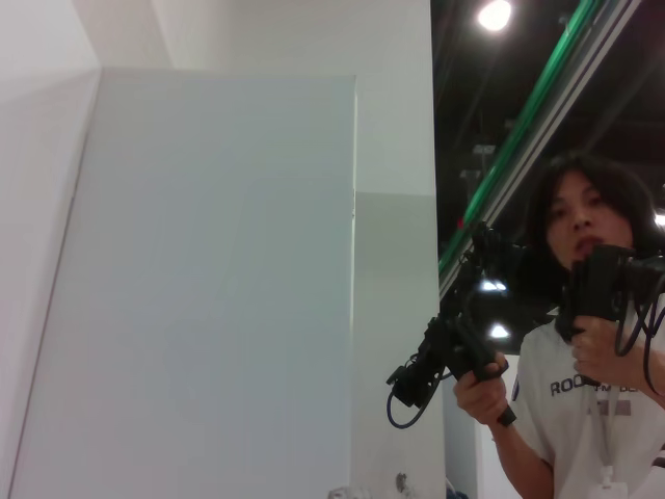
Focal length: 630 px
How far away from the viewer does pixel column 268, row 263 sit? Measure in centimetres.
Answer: approximately 83.7 centimetres
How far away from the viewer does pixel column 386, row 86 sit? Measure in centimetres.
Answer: approximately 235.9 centimetres
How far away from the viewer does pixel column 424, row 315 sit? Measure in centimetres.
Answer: approximately 203.7 centimetres
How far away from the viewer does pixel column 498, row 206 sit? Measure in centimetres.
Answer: approximately 480.7 centimetres
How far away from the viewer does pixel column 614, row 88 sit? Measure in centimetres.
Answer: approximately 412.3 centimetres
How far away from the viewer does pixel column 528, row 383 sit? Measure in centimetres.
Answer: approximately 111.8 centimetres
